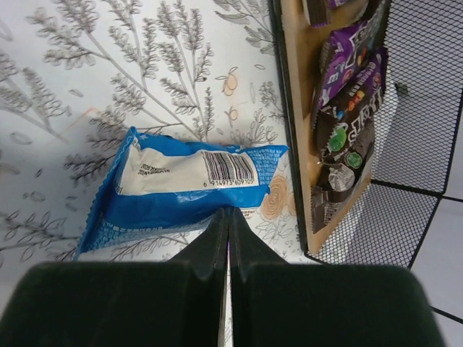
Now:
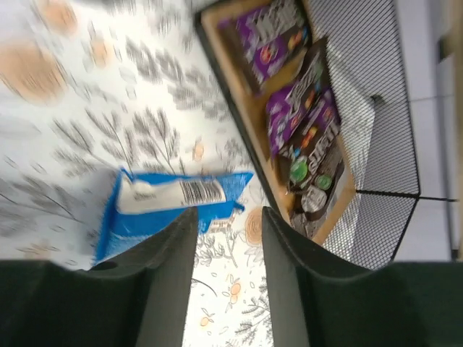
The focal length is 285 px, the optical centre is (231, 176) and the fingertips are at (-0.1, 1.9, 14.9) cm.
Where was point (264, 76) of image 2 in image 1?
[330, 2]
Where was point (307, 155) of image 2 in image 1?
[350, 122]
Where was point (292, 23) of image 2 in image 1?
out of view
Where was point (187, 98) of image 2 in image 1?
[231, 6]
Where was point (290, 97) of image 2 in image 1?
[353, 40]
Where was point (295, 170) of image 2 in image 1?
[333, 137]
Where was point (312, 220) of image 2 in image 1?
[334, 201]
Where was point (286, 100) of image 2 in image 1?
[350, 41]
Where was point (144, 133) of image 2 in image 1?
[169, 33]
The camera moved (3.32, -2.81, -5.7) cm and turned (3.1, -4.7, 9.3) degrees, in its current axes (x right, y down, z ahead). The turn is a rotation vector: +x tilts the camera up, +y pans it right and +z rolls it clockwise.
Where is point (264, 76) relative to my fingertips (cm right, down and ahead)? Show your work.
Same point in image 1: (330, 2)
Lens distortion: small
Corrected for the turn = (330, 2) rotated by (-3.1, 4.7, -9.3) degrees = (325, 3)
Parallax in y = 3 - 76 = -73 px
Pixels from centre = 3 - 176 = -173 px
Depth = (focal length * move down - pixels from centre * move ahead) / parallax = (285 * (-2.81) - (-173) * (-5.7)) / (-73) = (-800.85 - 986.1) / (-73) = -1786.95 / (-73) = 24.5 cm
Right of the camera = (x - centre x) * depth / focal length = (264 - 231) * 24.5 / 285 = 2.8 cm
Down from the camera = (y - centre y) * depth / focal length = (76 - 176) * 24.5 / 285 = -8.6 cm
From the fingertips = (right, down, depth) - fingertips = (2.8, -8.6, 24.5) - (-0.1, 1.9, 14.9) = (2.9, -10.5, 9.6) cm
Between the fingers? no
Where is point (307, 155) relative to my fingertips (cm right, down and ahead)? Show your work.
Same point in image 1: (350, 122)
Lens distortion: small
Corrected for the turn = (350, 122) rotated by (-3.1, 4.7, -9.3) degrees = (367, 115)
Parallax in x = 367 - 307 = 60 px
Pixels from centre = 367 - 231 = 136 px
Depth = (focal length * move right - pixels from centre * move ahead) / parallax = (285 * 3.32 - 136 * (-5.7)) / 60 = (946.2 - (-775.2)) / 60 = 1721.4 / 60 = 28.7 cm
Right of the camera = (x - centre x) * depth / focal length = (307 - 231) * 28.7 / 285 = 7.7 cm
Down from the camera = (y - centre y) * depth / focal length = (155 - 176) * 28.7 / 285 = -2.1 cm
From the fingertips = (right, down, depth) - fingertips = (7.7, -2.1, 28.7) - (-0.1, 1.9, 14.9) = (7.8, -4.0, 13.8) cm
Between the fingers? no
